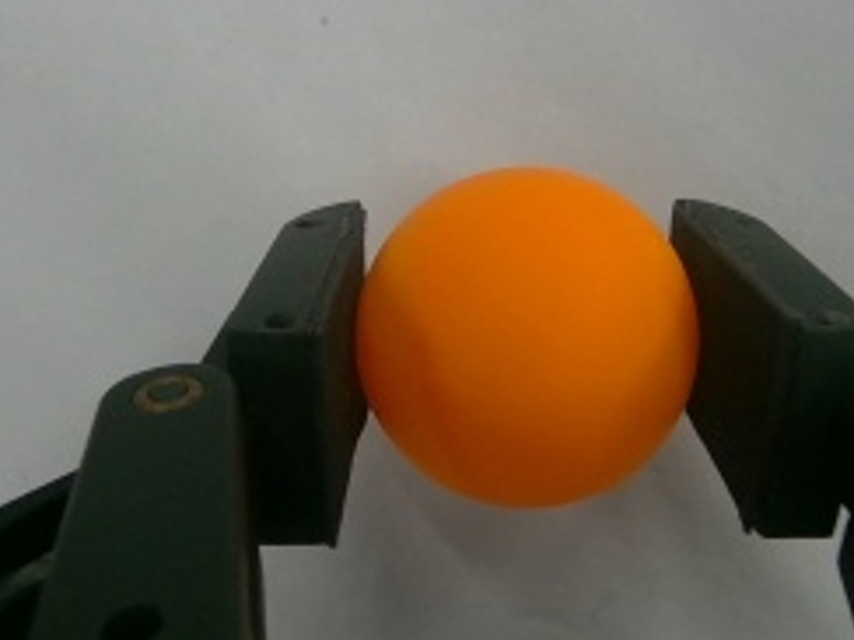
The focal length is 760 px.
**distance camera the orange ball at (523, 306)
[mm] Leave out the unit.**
85

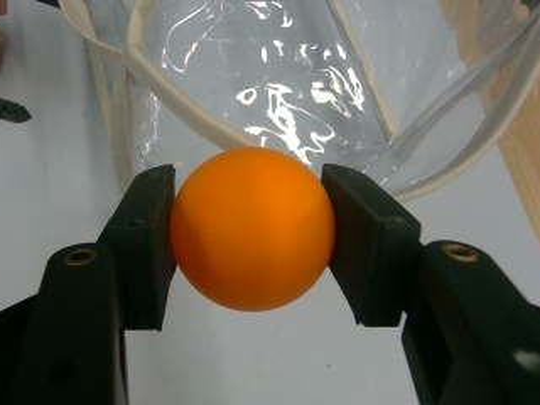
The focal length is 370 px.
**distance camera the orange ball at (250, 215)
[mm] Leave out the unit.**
86

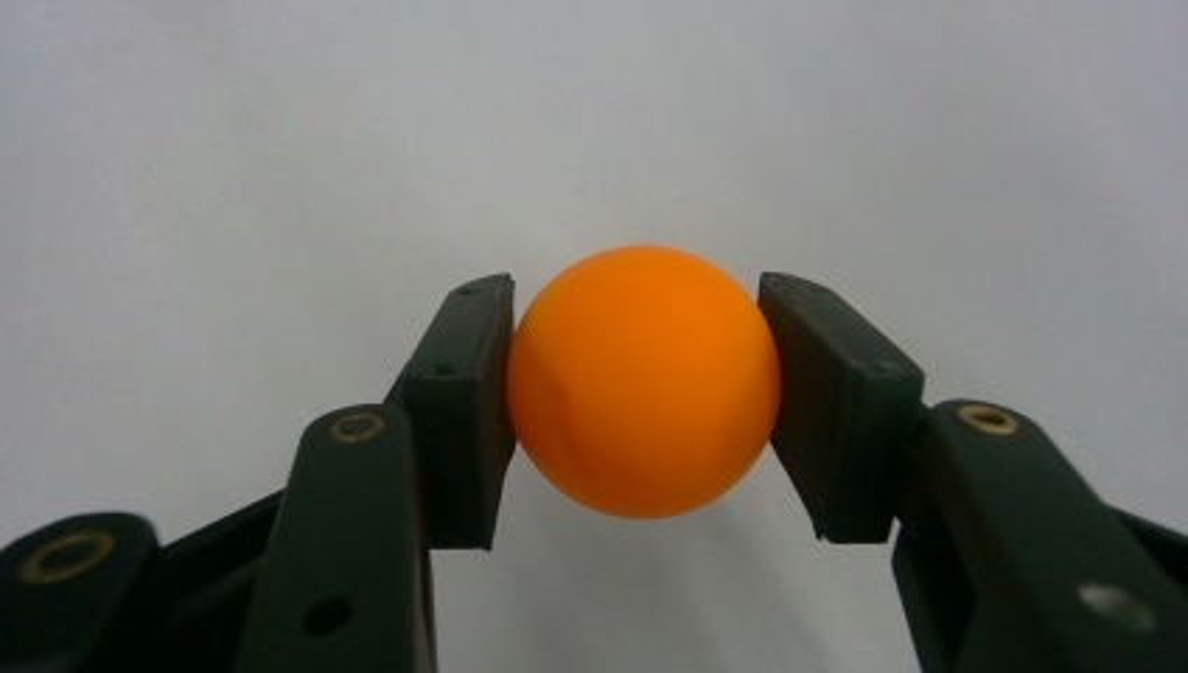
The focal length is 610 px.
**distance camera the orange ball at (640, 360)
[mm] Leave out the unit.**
85

